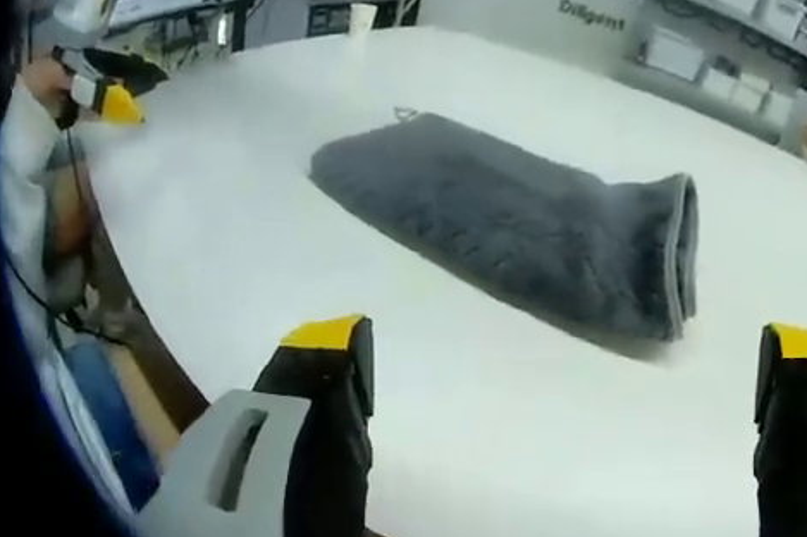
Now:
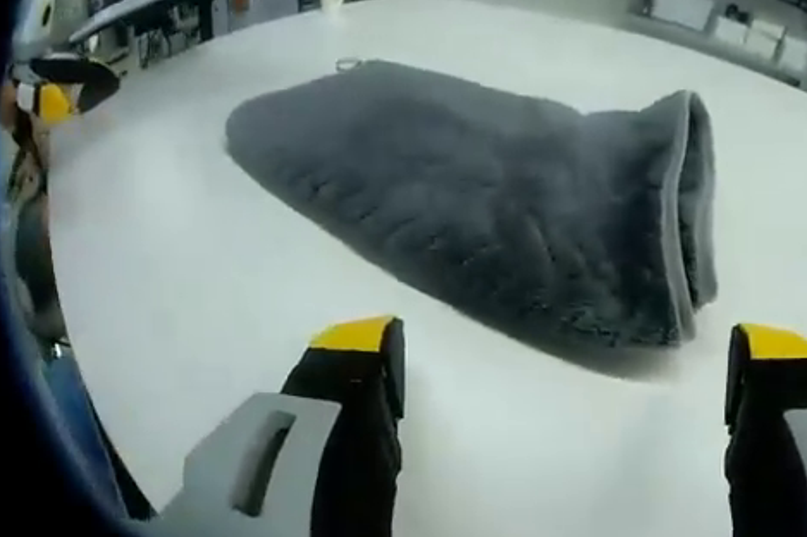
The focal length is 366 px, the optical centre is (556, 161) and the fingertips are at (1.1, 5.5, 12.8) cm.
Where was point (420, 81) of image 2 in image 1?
[476, 142]
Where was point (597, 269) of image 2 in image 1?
[624, 294]
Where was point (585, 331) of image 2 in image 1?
[619, 331]
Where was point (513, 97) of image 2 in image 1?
[554, 165]
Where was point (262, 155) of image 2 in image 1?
[347, 189]
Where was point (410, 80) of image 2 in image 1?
[466, 139]
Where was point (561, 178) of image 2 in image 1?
[597, 234]
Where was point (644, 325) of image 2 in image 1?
[653, 327]
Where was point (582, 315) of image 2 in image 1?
[617, 322]
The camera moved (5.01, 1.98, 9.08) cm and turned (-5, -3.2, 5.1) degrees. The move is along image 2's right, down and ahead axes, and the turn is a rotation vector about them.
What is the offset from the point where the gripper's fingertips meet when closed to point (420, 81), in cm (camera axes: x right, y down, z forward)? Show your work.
Same point in image 1: (476, 142)
Lens distortion: too large to triangulate
Estimated depth: about 29.1 cm
Right of the camera: about -11.5 cm
Down from the camera: about -6.8 cm
From the fingertips = (right, down, depth) - fingertips = (-11.5, -6.8, 29.1) - (1.1, 5.5, 12.8) = (-12.6, -12.3, 16.3) cm
Would the fingertips close on that exact spot? no
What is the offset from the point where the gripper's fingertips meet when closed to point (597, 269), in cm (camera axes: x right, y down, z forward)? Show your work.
Same point in image 1: (624, 294)
Lens distortion: too large to triangulate
Estimated depth: about 14.9 cm
Right of the camera: about 1.8 cm
Down from the camera: about 4.6 cm
From the fingertips = (right, down, depth) - fingertips = (1.8, 4.6, 14.9) - (1.1, 5.5, 12.8) = (0.7, -0.9, 2.1) cm
Would the fingertips close on that exact spot? no
